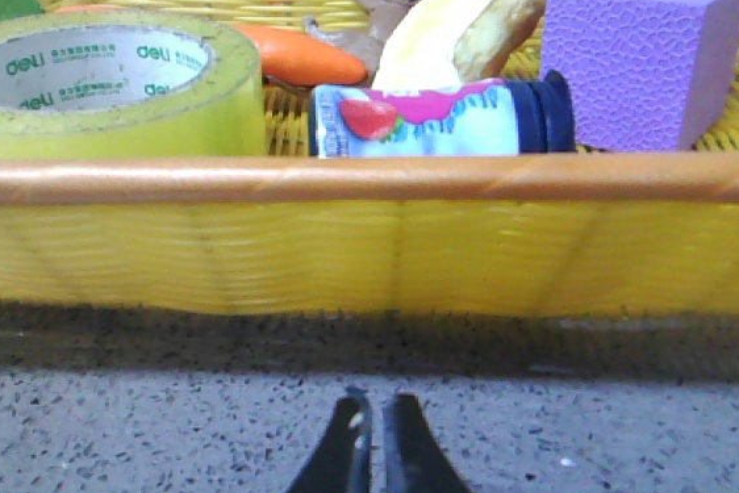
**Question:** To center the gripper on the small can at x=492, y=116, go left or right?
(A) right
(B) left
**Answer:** A

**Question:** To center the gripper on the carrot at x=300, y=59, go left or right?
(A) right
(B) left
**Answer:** B

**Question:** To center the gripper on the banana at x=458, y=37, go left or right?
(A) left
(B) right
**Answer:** B

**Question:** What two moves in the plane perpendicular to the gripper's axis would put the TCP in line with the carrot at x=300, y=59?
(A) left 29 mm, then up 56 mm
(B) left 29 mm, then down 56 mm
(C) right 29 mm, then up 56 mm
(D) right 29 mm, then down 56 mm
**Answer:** A

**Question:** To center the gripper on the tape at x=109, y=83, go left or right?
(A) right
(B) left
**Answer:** B

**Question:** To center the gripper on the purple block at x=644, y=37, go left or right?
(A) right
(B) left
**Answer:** A

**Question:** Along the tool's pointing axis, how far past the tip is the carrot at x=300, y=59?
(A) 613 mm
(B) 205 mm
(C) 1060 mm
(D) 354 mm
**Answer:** B

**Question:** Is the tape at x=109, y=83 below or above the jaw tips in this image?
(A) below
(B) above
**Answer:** B

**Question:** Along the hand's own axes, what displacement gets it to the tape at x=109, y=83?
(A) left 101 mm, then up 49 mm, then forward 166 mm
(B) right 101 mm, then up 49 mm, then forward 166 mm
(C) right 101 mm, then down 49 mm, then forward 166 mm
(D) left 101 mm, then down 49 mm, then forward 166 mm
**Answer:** A

